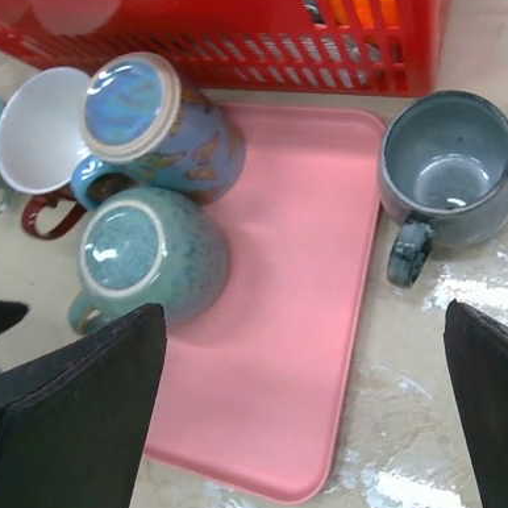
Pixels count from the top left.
<question>Would shifting the handle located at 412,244 a little to the right in the picture bring it closer to the teal glazed mug located at 153,249 there?</question>
<answer>No.</answer>
<question>Pick the item nearer the photo's right edge: the handle or the teal glazed mug located at 153,249?</question>
<answer>The handle.</answer>
<question>If this photo were printed on thin paper and viewed from the printed side, on which side would the grey mug located at 450,161 be: right or left?</question>
<answer>Right.</answer>
<question>For someone behind the camera facing the same way, is the grey mug located at 450,161 on their left-hand side?</question>
<answer>No.</answer>
